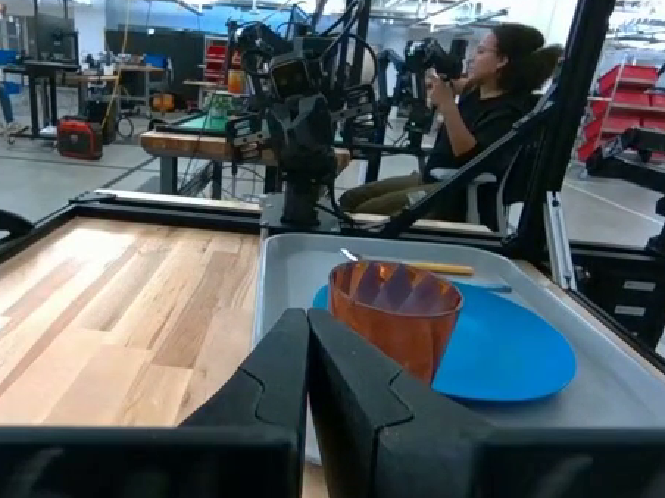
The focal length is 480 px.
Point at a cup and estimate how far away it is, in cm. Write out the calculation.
Position in the image: (421, 298)
Edges: (344, 264), (448, 341)
Size in pixels = √((448 − 344)² + (341 − 264)²) = 129 px
True size ≈ 8.9 cm
Depth = focal length × true size / size in pixels = 480 × 8.9 / 129 = 33.1 cm
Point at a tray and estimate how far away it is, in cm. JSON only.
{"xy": [618, 394], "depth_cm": 41.7}
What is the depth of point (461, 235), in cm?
79.1
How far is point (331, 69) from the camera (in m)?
0.636
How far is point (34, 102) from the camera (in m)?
5.040
